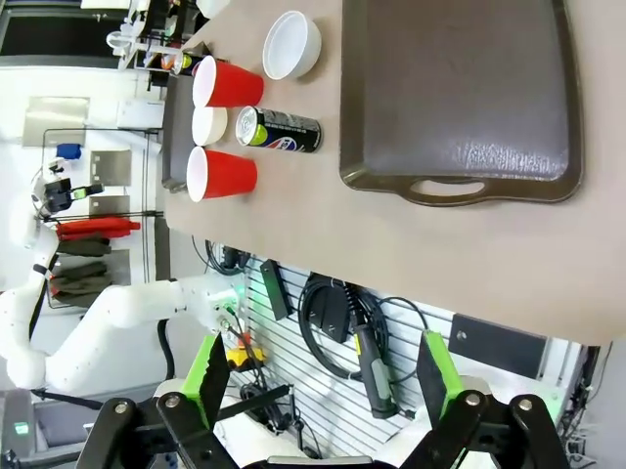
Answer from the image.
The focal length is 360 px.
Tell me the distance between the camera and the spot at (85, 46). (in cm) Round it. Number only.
280
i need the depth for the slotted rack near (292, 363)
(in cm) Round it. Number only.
86
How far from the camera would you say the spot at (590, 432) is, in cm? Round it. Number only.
84
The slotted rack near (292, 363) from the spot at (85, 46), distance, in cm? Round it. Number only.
393
